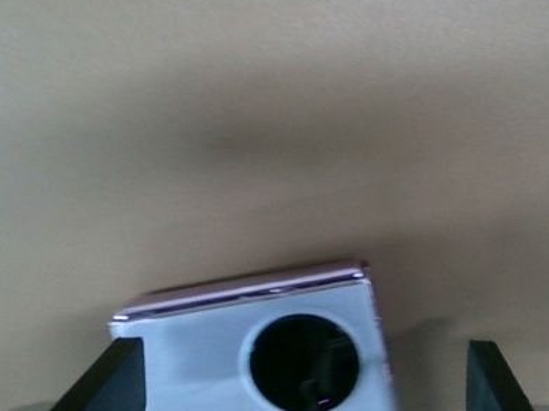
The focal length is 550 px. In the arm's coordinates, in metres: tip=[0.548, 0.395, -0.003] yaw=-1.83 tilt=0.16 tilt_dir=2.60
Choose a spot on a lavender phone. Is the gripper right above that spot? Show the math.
Lavender phone: pixel (263, 380)
Spot straight below the gripper: (307, 352)
Gap right in the image ≈ -0.011 m
Gap up in the image ≈ 0.000 m
Image right, in the arm's axes = (cos(yaw), sin(yaw)) = (cos(-1.83), sin(-1.83)) = (-0.256, -0.967)
Image up, in the arm's axes = (-sin(yaw), cos(yaw)) = (0.967, -0.256)
Move = gap right × image right + gap up × image up = -0.011 × (-0.256, -0.967) + 0.000 × (0.967, -0.256) = (0.003, 0.011) m
Target = tip + move = (0.548, 0.395) + (0.003, 0.011) = (0.551, 0.406) m
Distance to move = √(0.003² + 0.011²) = 0.011 m
Lined up (within 0.02 m)? 0.011 < 0.02, so yes
